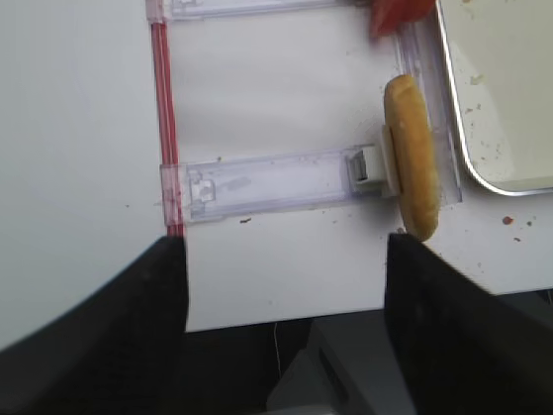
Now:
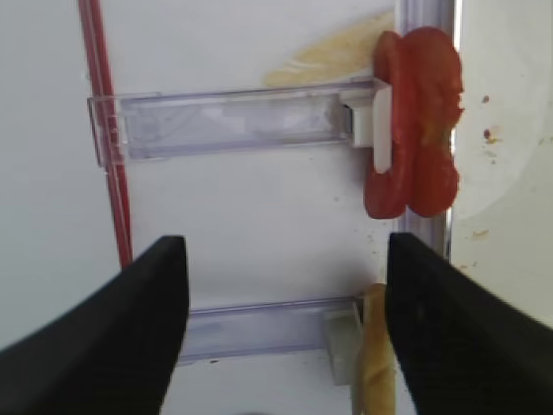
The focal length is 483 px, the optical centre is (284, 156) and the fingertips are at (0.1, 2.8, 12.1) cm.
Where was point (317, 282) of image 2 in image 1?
[338, 132]
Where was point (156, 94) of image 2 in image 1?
out of view
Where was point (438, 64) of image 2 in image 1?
out of view
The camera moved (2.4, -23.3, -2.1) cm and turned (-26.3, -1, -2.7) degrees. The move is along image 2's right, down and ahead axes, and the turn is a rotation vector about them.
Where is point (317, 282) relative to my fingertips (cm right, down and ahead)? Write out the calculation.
In image 1: (338, 132)
Lens distortion: small
Without the rotation = (338, 132) rotated by (26.3, 1, 2.7) degrees = (362, -110)
Parallax in y = -110 - 282 = -392 px
Pixels from centre = -110 - 156 = -266 px
Depth = (focal length * move down - pixels from centre * move ahead) / parallax = (483 * (-23.3) - (-266) * (-2.1)) / (-392) = (-11253.9 - 558.6) / (-392) = -11812.5 / (-392) = 30.1 cm
Right of the camera = (x - centre x) * depth / focal length = (317 - 284) * 30.1 / 483 = 2.1 cm
Down from the camera = (y - centre y) * depth / focal length = (282 - 156) * 30.1 / 483 = 7.9 cm
From the fingertips = (right, down, depth) - fingertips = (2.1, 7.9, 30.1) - (0.1, 2.8, 12.1) = (2.0, 5.1, 18.0) cm
If I closed now, would that point be between the fingertips? no
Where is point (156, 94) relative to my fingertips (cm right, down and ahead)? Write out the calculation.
In image 1: out of view, so can't triangulate
Estimated depth ≈ 26.5 cm
Right of the camera = (x - centre x) * depth / focal length = (156 - 284) * 26.5 / 483 = -7.0 cm
Down from the camera = (y - centre y) * depth / focal length = (94 - 156) * 26.5 / 483 = -3.4 cm
From the fingertips = (right, down, depth) - fingertips = (-7.0, -3.4, 26.5) - (0.1, 2.8, 12.1) = (-7.1, -6.2, 14.4) cm
If I closed now, would that point be between the fingertips? no
